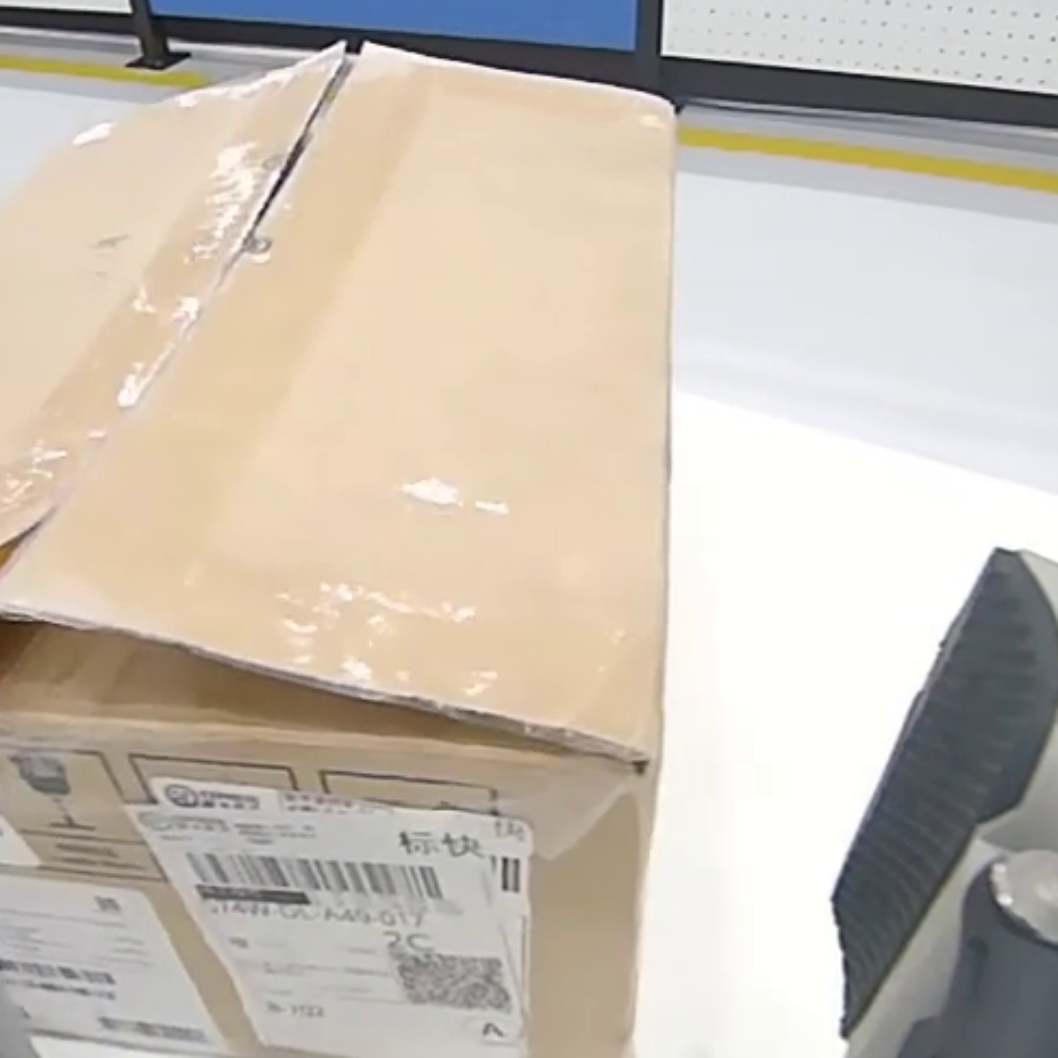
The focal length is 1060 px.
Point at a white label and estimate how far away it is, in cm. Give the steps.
Position in the image: (370, 928)
Edges: (194, 912), (526, 949)
Apparent span = √((526 − 194)² + (949 − 912)²) = 334 px
Actual span ≈ 7.7 cm
Distance = focal length × actual span / apparent span = 1060 × 7.7 / 334 = 24.4 cm
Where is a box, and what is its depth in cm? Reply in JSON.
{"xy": [255, 474], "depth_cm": 23.0}
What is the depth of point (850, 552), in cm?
44.8
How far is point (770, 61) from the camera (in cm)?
226.7
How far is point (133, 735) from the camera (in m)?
0.202
